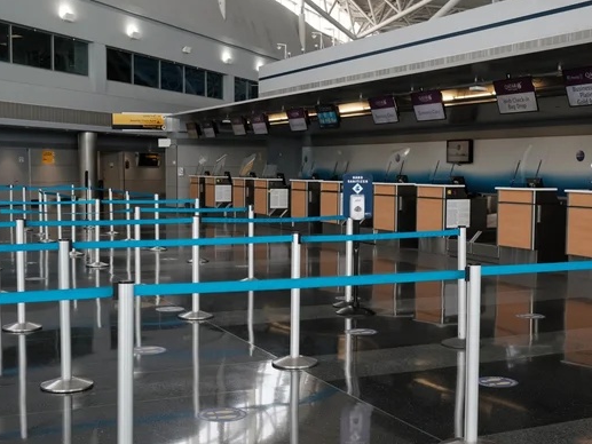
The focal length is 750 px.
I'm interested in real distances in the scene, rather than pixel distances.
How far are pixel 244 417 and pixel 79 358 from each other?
87.1 inches

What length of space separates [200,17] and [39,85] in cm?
859

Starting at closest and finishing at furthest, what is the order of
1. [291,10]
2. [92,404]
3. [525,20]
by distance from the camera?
[92,404]
[525,20]
[291,10]

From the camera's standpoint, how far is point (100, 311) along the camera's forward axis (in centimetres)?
869

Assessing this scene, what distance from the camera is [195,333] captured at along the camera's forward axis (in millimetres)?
7487

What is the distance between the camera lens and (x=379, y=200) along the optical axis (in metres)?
16.0

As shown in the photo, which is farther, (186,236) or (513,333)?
(186,236)

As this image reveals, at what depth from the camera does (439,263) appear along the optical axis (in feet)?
44.0

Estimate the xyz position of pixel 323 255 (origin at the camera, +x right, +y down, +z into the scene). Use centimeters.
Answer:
(53, 65, 1447)

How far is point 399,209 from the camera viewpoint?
51.1 ft

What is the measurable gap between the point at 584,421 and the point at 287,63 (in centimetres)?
1899

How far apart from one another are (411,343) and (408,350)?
11.7 inches

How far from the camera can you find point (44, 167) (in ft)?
84.4

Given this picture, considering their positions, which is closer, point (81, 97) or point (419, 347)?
point (419, 347)

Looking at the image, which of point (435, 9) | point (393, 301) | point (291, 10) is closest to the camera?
point (393, 301)

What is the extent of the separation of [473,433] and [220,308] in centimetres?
502

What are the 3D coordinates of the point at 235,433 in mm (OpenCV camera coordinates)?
(-368, 1282, 4545)

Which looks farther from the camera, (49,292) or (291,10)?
(291,10)

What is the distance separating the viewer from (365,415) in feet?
16.0

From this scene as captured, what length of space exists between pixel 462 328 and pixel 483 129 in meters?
10.5

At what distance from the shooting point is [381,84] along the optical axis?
14588 millimetres

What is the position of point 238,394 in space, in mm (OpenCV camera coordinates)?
(-410, 1237, 5384)

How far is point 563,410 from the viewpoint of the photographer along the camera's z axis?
5018mm
